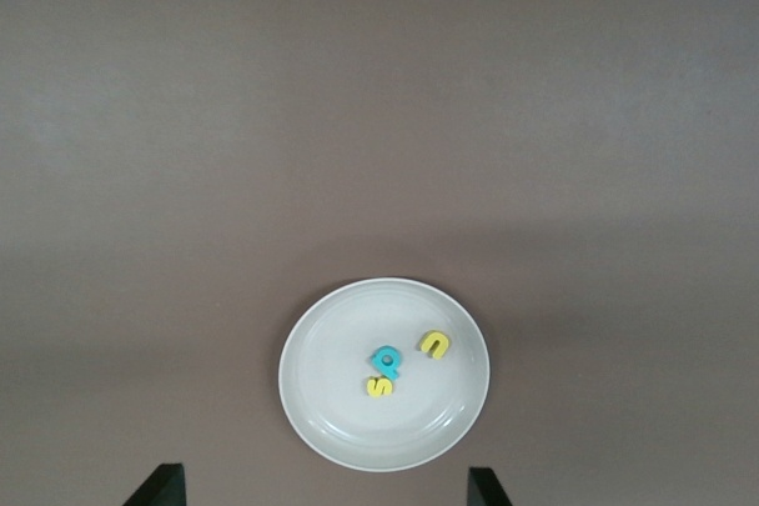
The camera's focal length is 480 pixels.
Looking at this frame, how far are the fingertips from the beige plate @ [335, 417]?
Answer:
0.326m
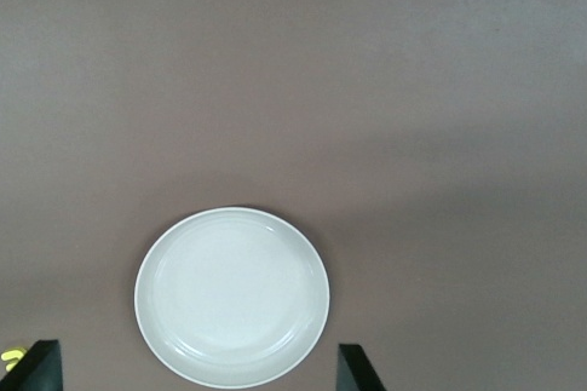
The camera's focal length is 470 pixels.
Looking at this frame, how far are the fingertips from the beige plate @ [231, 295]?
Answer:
0.340m
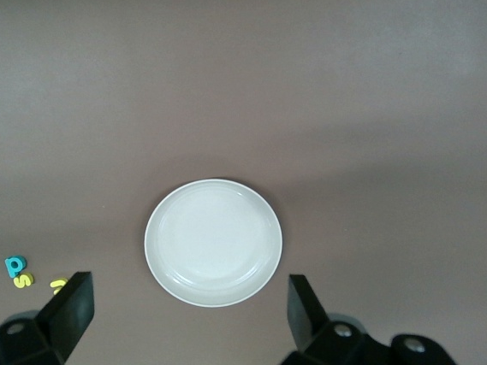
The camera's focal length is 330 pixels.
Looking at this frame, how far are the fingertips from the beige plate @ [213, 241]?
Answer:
0.341m
